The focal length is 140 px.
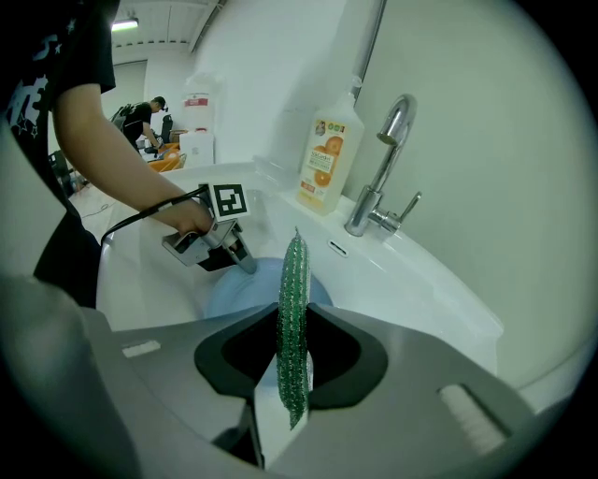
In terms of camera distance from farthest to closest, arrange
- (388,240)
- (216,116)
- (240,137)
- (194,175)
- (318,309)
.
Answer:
(216,116) > (240,137) > (194,175) > (388,240) > (318,309)

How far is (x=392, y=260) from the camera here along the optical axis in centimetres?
26.5

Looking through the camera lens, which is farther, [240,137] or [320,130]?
[240,137]

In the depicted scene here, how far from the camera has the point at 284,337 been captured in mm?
84

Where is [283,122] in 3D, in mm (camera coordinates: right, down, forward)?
(-51, -390, 410)

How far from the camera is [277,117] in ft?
1.374

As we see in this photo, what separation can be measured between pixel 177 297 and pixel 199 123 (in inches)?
50.75

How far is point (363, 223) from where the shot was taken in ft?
0.923

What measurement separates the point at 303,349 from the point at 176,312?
307 mm

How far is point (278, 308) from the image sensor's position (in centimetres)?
9.6

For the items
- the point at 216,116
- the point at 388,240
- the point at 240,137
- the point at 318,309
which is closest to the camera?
the point at 318,309

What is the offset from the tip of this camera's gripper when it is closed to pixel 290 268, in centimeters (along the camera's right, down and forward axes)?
(0.1, -2.8, -0.2)

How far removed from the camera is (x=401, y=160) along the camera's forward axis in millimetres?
312

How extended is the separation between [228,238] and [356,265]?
0.810 feet

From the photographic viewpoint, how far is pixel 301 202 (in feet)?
1.129

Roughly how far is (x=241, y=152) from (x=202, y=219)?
64.8 cm

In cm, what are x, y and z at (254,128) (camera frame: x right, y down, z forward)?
(-19.6, -47.6, 52.9)

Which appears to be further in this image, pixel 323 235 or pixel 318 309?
pixel 323 235

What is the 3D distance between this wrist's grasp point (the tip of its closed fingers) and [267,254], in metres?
0.286

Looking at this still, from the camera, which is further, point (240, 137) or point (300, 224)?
point (240, 137)

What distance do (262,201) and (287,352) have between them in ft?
1.269

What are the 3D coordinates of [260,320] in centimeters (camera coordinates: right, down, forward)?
(-2.3, 5.1, 7.5)

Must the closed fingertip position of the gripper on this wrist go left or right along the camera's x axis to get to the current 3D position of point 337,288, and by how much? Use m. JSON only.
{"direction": "right", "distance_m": 0.094}

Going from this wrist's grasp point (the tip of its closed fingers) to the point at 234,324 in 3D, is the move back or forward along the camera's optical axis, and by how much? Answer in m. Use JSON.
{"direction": "back", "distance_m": 0.040}

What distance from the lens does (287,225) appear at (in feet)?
1.207

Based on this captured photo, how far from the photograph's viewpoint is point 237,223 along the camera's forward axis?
220mm

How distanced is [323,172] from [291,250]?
22.2 centimetres
